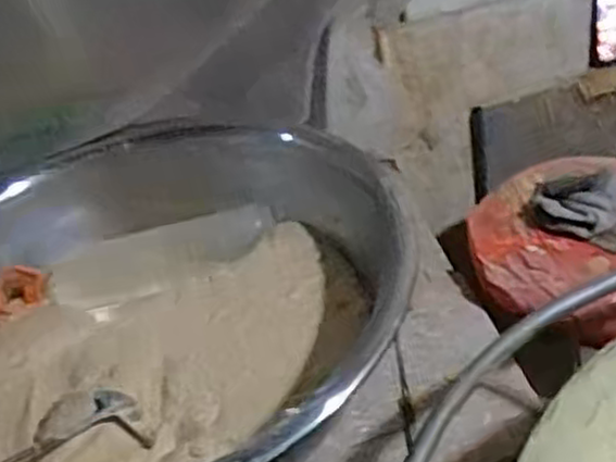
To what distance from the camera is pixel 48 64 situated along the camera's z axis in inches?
42.78

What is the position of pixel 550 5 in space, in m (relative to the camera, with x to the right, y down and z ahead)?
(0.376, -0.348, 1.164)

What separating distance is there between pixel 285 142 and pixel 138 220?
9.50 inches

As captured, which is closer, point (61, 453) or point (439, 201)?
point (61, 453)

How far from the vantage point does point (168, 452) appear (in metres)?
0.885

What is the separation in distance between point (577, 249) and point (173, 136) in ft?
1.900

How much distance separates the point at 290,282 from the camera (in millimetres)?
1029

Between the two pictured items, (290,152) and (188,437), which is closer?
(188,437)

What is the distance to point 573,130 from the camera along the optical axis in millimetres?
1272

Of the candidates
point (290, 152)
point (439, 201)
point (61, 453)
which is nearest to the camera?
point (61, 453)

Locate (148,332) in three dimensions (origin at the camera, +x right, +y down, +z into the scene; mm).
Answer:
(-198, 127, 1037)

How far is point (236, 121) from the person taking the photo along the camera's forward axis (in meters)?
1.124

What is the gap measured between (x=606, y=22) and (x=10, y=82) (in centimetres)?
87.6

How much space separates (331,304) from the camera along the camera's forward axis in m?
0.979

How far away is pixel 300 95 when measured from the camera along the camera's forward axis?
3.624 feet

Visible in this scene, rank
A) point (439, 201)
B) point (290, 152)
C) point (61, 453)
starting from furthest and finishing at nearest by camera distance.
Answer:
point (439, 201) > point (290, 152) > point (61, 453)

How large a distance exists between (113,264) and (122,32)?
1.033ft

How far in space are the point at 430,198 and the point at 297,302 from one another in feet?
1.411

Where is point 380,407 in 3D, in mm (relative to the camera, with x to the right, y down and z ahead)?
(88, 202, 908)

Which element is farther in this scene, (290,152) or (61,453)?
(290,152)

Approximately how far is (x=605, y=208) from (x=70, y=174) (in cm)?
71.5

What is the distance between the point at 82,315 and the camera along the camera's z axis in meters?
1.066

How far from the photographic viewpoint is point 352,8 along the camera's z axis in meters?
1.073
